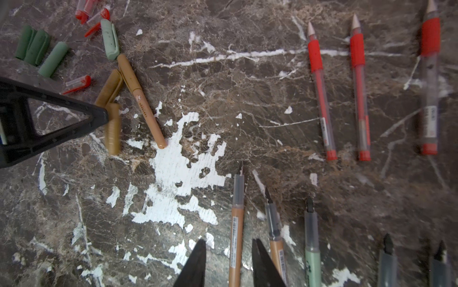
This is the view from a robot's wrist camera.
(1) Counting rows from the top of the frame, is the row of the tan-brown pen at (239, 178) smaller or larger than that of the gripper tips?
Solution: smaller
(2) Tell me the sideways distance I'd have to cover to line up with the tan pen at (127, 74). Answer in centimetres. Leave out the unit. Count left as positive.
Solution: 13.1
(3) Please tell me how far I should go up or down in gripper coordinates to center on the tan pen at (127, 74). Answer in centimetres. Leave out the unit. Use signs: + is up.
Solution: 7.0
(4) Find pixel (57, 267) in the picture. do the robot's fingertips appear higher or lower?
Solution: higher
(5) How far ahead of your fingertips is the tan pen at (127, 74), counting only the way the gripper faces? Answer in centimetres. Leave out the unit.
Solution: 16.0
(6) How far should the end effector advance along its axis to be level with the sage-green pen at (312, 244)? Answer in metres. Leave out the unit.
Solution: 0.028
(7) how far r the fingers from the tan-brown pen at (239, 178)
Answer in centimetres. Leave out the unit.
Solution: 7.1
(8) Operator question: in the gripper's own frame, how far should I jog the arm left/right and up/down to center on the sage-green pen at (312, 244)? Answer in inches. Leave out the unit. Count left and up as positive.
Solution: (-2.9, -1.9)
